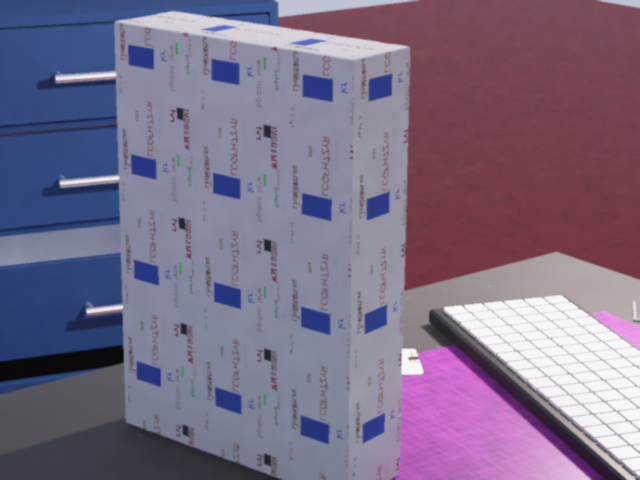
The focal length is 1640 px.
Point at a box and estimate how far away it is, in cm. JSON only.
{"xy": [264, 242], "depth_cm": 107.8}
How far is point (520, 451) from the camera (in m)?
1.17
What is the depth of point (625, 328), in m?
1.41
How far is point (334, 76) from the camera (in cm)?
100.9
